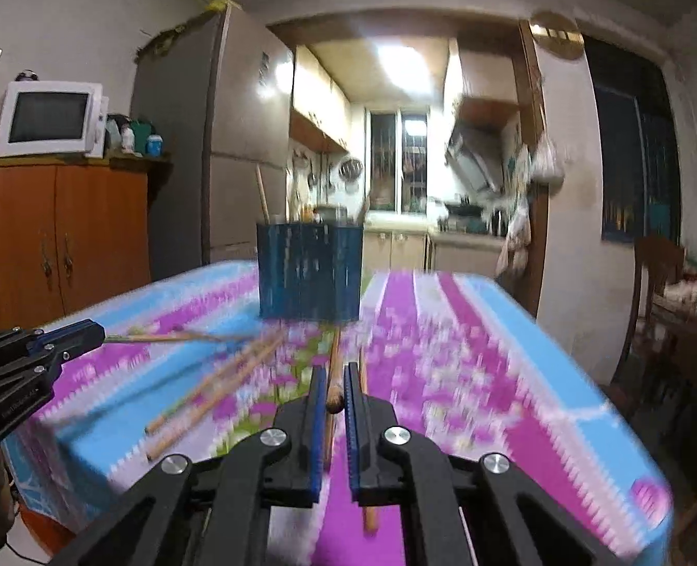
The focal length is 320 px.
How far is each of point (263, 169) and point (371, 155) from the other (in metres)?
2.704

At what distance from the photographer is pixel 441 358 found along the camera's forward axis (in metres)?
0.333

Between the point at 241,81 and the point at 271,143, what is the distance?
0.340 metres

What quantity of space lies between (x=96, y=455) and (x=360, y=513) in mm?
182

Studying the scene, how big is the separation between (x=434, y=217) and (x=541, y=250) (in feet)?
7.693

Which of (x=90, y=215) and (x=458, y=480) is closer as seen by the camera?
(x=458, y=480)

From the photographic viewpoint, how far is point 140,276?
100.7 cm

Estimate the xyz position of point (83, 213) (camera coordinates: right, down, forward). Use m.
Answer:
(-0.826, -0.234, 0.725)

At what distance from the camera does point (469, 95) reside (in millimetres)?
1568

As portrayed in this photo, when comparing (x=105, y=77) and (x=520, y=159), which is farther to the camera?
(x=520, y=159)

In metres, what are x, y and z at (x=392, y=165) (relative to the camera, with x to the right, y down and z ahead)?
(0.537, -1.436, 3.680)

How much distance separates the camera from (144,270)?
3.361 ft

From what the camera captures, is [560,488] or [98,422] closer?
[560,488]

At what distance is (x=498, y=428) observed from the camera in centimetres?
20.9

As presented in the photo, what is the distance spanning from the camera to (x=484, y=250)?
170.5 cm

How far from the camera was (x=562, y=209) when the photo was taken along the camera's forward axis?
51.47 inches

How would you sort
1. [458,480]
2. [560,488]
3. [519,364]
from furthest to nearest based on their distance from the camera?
[519,364]
[560,488]
[458,480]

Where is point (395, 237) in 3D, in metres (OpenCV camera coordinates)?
(0.486, -0.471, 3.278)

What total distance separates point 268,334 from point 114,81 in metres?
1.548

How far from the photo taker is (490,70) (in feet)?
4.854

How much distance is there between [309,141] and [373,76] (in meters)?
0.961

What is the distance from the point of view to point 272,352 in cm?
33.6

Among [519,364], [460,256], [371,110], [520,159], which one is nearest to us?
[519,364]
